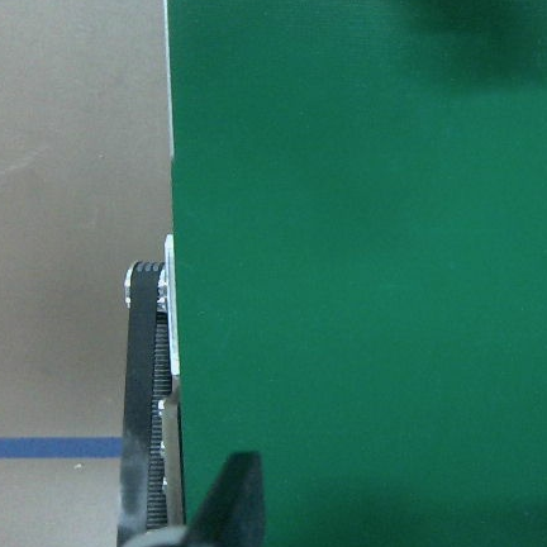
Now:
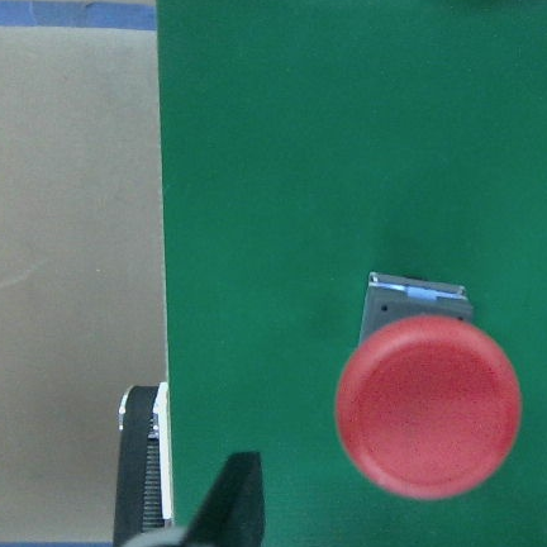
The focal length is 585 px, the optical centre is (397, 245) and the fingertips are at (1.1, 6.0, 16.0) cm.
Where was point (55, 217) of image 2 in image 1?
[55, 101]
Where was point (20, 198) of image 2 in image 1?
[20, 82]
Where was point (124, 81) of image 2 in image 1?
out of view
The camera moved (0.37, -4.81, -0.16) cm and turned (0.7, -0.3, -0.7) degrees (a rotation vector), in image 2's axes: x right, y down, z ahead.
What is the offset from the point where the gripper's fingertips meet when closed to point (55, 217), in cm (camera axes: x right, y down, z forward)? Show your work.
Same point in image 1: (55, 101)
Lens distortion: small
With the camera's turn undone = (55, 101) rotated by (-0.7, 0.3, 0.7) degrees = (62, 105)
Disparity in y = 105 - 217 = -112 px
Pixels from centre = 105 - 245 = -140 px
Depth = (focal length * move down - pixels from centre * move ahead) / disparity = (585 * (-4.81) - (-140) * (-0.16)) / (-112) = (-2813.85 - 22.4) / (-112) = -2836.25 / (-112) = 25.3 cm
Right of the camera = (x - centre x) * depth / focal length = (55 - 397) * 25.3 / 585 = -14.8 cm
Down from the camera = (y - centre y) * depth / focal length = (217 - 245) * 25.3 / 585 = -1.2 cm
Offset = (right, down, depth) - fingertips = (-14.8, -1.2, 25.3) - (1.1, 6.0, 16.0) = (-15.9, -7.2, 9.3) cm
Between the fingers? no
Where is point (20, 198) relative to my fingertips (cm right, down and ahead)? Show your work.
Same point in image 1: (20, 82)
Lens distortion: small
With the camera's turn undone = (20, 82) rotated by (-0.7, 0.3, 0.7) degrees = (28, 86)
Disparity in y = 86 - 198 = -112 px
Pixels from centre = 86 - 245 = -159 px
Depth = (focal length * move down - pixels from centre * move ahead) / disparity = (585 * (-4.81) - (-159) * (-0.16)) / (-112) = (-2813.85 - 25.44) / (-112) = -2839.29 / (-112) = 25.4 cm
Right of the camera = (x - centre x) * depth / focal length = (20 - 397) * 25.4 / 585 = -16.4 cm
Down from the camera = (y - centre y) * depth / focal length = (198 - 245) * 25.4 / 585 = -2.0 cm
Offset = (right, down, depth) - fingertips = (-16.4, -2.0, 25.4) - (1.1, 6.0, 16.0) = (-17.5, -8.0, 9.4) cm
Between the fingers? no
